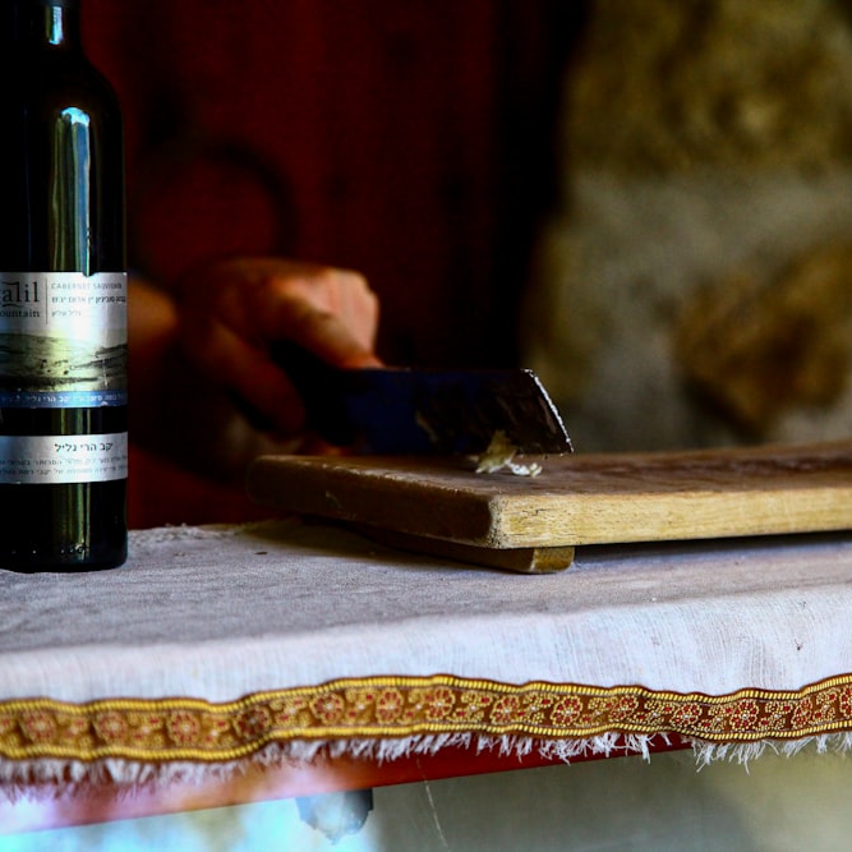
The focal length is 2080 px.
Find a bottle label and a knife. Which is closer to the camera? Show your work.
Bottle label: pixel (53, 459), depth ≈ 101.0 cm
Knife: pixel (424, 408), depth ≈ 119.8 cm
Depths: 101.0 < 119.8
Closer to the camera: bottle label
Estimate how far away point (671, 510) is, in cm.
108.6
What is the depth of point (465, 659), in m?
0.95
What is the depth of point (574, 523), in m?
1.06
